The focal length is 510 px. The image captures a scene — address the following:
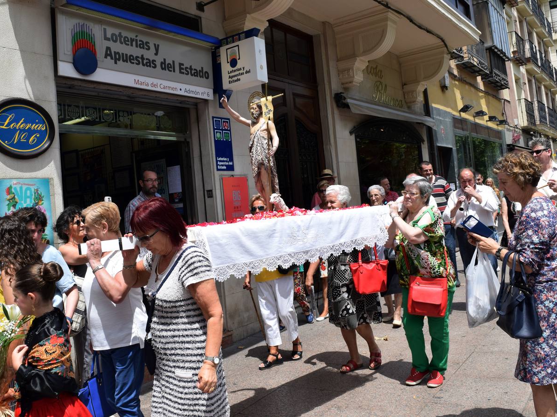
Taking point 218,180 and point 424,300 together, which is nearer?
point 424,300

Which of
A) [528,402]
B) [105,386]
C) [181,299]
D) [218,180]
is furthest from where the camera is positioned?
[218,180]

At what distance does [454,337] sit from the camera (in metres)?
5.88

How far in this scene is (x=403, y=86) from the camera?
503 inches

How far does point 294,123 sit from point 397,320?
4.02 metres

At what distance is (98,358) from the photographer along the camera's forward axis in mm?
3180

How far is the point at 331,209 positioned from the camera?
4.79 metres

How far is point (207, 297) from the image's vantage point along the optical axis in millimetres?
2525

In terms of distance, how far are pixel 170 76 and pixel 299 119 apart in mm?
3316

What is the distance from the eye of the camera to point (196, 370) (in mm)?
2544

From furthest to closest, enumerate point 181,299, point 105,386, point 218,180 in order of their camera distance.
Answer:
point 218,180
point 105,386
point 181,299

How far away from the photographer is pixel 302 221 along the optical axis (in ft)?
13.7

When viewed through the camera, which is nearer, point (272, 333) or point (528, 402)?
point (528, 402)

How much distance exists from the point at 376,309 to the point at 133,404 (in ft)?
8.31

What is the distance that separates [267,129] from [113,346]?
3.32 m

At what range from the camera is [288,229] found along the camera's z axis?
408cm

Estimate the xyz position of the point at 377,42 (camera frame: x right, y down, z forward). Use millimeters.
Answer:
(1865, -3124, 9602)

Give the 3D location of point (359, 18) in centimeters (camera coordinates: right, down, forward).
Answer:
(154, -360, 964)

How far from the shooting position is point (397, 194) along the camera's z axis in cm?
997

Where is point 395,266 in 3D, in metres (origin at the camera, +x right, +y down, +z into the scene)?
(1.28, 0.63, 5.59)

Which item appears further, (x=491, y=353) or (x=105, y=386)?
(x=491, y=353)

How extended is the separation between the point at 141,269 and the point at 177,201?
428 centimetres

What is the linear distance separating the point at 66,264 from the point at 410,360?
11.3ft
